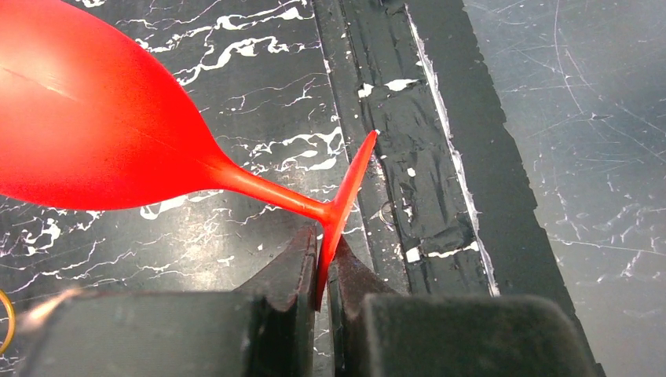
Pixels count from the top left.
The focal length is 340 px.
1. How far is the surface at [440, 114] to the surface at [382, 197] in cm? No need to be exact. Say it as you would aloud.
Ten centimetres
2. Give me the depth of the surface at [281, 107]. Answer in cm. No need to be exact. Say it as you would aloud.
Thirty-four centimetres
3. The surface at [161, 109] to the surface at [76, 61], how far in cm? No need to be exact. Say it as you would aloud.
Three centimetres
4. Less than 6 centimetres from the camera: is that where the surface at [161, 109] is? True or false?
False
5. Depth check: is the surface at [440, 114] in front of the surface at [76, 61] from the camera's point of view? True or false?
False
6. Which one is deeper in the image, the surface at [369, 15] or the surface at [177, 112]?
The surface at [369, 15]
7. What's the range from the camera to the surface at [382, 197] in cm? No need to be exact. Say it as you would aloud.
Thirty-two centimetres
